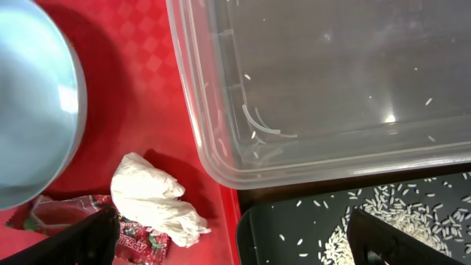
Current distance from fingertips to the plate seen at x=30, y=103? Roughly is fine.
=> Approx. 23 centimetres.
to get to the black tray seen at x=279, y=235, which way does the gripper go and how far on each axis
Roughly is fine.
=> 4 centimetres to the right / 10 centimetres down / 8 centimetres forward.
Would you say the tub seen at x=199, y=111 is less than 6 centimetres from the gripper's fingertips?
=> Yes.
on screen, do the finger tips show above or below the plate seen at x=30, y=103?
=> Below.
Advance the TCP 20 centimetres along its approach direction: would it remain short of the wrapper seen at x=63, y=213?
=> No.
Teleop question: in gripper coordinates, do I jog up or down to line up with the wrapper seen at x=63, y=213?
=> Down.
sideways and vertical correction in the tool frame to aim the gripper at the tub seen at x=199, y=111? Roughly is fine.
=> 2 centimetres to the left / 3 centimetres up.
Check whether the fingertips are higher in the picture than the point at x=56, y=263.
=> Yes.
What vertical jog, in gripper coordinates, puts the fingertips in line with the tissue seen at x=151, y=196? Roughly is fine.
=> 5 centimetres down.
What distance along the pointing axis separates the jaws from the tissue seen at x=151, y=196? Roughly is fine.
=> Approx. 7 centimetres.
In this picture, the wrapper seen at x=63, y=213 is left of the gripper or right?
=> Left.
